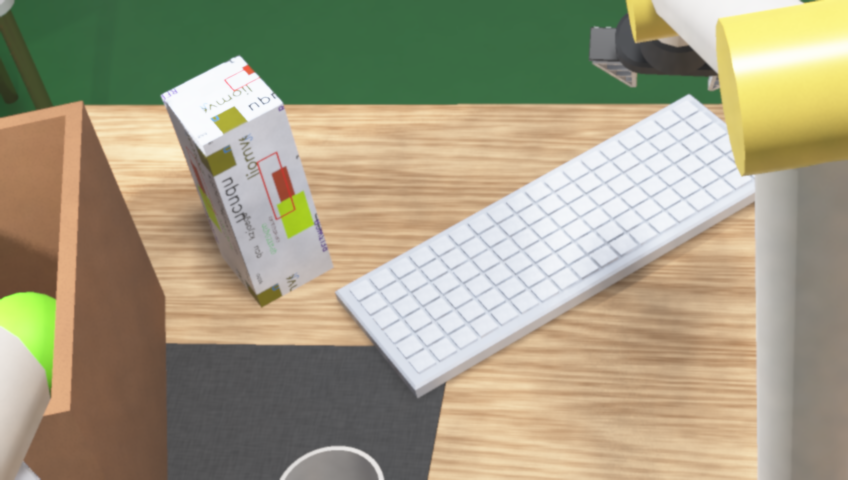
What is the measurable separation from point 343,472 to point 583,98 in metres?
1.74

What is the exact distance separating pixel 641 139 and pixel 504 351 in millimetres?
237

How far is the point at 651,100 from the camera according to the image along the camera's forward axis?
9.142 feet

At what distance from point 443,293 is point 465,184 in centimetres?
14.4

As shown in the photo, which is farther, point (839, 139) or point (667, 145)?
point (667, 145)

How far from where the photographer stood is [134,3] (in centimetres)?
323.5

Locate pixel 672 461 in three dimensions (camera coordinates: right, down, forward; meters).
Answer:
(0.179, 0.159, 1.193)

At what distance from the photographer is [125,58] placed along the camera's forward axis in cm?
311.8

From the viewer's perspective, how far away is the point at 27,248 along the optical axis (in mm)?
1320

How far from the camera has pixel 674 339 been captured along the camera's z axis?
1271 mm

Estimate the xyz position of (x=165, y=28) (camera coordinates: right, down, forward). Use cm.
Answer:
(-49.3, -40.3, 316.1)

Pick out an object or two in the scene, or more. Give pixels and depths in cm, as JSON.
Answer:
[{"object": "box", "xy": [249, 179], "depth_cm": 128.1}]

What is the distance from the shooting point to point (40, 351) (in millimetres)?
1168

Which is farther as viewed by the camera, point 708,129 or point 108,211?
point 708,129

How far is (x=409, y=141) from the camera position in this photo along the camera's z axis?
4.854 feet

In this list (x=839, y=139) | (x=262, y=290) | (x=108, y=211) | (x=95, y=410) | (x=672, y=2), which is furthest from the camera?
(x=262, y=290)

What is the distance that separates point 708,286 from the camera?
130.2 cm

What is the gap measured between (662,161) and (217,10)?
6.319 ft
